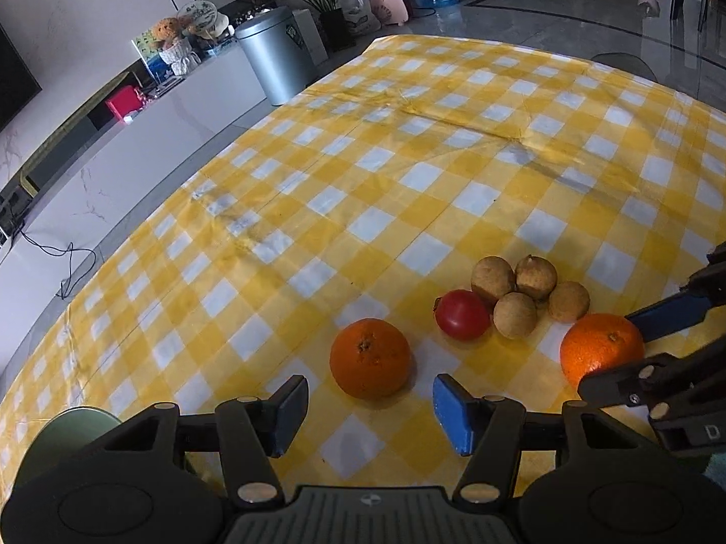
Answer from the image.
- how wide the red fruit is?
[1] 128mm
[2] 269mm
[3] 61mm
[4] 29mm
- 4
